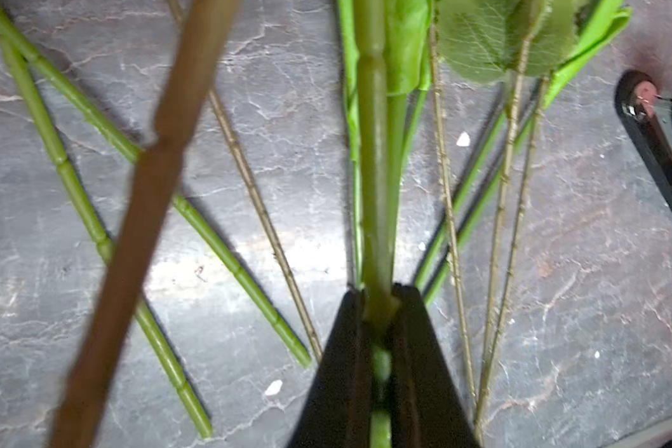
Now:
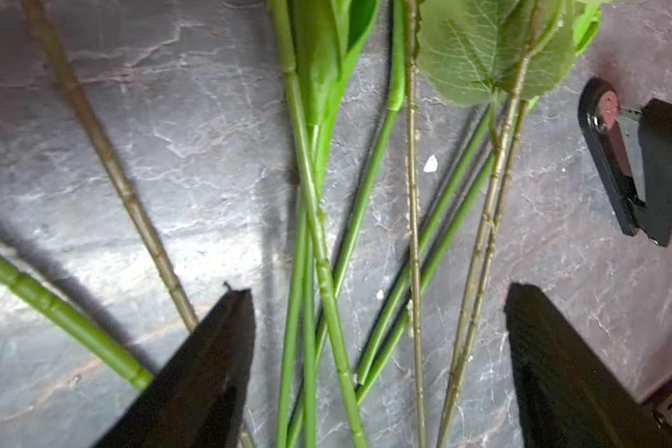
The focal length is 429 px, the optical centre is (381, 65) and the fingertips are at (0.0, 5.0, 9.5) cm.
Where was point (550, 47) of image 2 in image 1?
[549, 31]
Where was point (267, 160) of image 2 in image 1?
[327, 125]
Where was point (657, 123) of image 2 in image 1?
out of view
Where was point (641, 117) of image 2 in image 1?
out of view
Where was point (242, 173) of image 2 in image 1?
[309, 134]
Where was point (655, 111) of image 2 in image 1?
out of view
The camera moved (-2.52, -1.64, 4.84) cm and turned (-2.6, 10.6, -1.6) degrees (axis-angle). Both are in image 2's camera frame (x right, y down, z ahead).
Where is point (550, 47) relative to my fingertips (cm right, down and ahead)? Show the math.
In image 1: (549, 31)
Lens distortion: small
With the camera's turn undone = (549, 31) rotated by (2.6, -10.6, 1.6) degrees = (464, 17)
Disparity in x = 464 - 550 = -86 px
Pixels from centre = 464 - 381 = 83 px
Depth = (focal length * move right - pixels from centre * move ahead) / disparity = (429 * (-2.52) - 83 * 4.84) / (-86) = (-1081.08 - 401.72) / (-86) = -1482.8 / (-86) = 17.2 cm
Right of the camera = (x - centre x) * depth / focal length = (550 - 381) * 17.2 / 429 = 6.8 cm
Down from the camera = (y - centre y) * depth / focal length = (47 - 65) * 17.2 / 429 = -0.7 cm
Offset = (right, down, depth) - fingertips = (6.8, -0.7, 17.2) - (0.0, 5.0, 9.5) = (6.8, -5.7, 7.7) cm
Between the fingers? no
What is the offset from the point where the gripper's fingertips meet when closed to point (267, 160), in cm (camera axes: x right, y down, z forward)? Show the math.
In image 1: (327, 125)
Lens distortion: small
With the camera's turn undone = (327, 125) rotated by (2.6, -10.6, 1.6) degrees = (243, 105)
Disparity in y = 105 - 160 = -55 px
Pixels from centre = 105 - 65 = 40 px
Depth = (focal length * move down - pixels from centre * move ahead) / disparity = (429 * (-1.64) - 40 * 4.84) / (-55) = (-703.56 - 193.6) / (-55) = -897.16 / (-55) = 16.3 cm
Right of the camera: about -4.3 cm
Down from the camera: about 3.4 cm
Offset = (right, down, depth) - fingertips = (-4.3, 3.4, 16.3) - (0.0, 5.0, 9.5) = (-4.3, -1.6, 6.8) cm
Between the fingers? no
